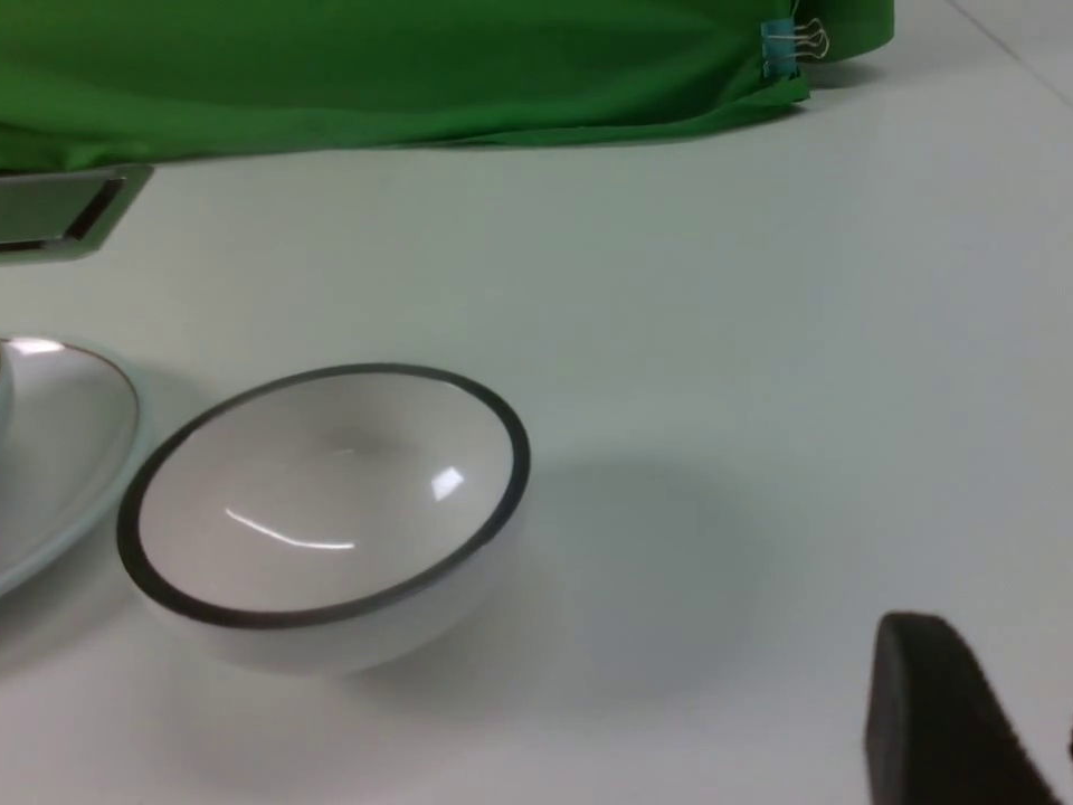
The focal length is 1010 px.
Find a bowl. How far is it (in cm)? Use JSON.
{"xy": [317, 518], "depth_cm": 32.1}
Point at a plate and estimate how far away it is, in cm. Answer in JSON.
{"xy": [49, 493], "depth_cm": 36.3}
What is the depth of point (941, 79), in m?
0.686
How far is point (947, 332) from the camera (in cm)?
43.6
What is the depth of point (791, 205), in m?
0.543
